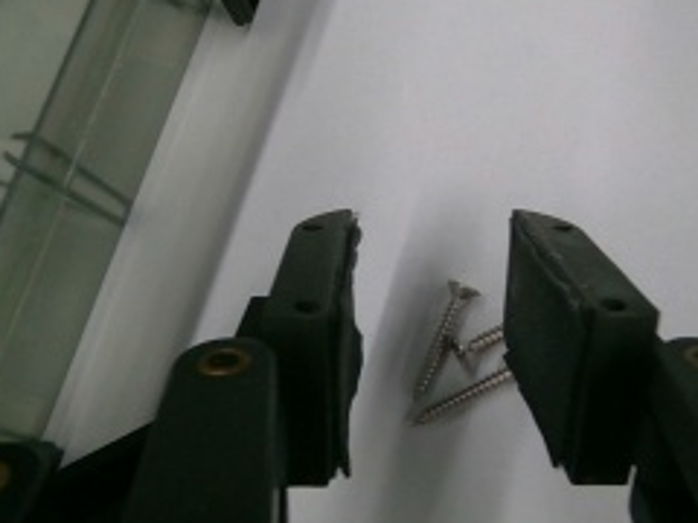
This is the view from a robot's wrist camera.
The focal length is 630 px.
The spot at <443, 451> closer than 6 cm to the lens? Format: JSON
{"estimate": false}

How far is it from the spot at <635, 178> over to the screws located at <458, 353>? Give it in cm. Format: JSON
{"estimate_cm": 5.2}

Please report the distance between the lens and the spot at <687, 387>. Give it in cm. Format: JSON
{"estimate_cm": 6.5}

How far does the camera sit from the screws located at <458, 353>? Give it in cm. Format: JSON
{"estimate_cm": 12.2}

